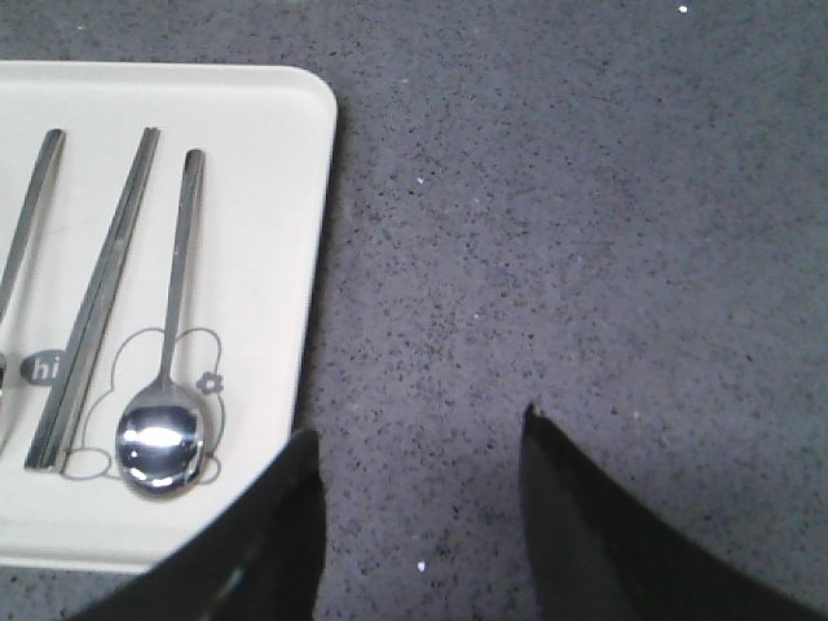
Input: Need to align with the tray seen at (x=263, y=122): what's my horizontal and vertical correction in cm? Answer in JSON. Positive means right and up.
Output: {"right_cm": -8.6, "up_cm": 3.7}
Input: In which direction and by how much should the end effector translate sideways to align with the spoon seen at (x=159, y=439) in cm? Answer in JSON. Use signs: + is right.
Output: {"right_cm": -10.6}
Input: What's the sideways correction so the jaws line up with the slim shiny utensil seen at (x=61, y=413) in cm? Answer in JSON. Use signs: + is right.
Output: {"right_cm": -15.2}
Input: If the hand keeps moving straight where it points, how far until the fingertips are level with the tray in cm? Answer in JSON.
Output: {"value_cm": 26.6}
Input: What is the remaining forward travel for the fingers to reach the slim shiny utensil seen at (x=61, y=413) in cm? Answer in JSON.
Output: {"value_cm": 13.9}
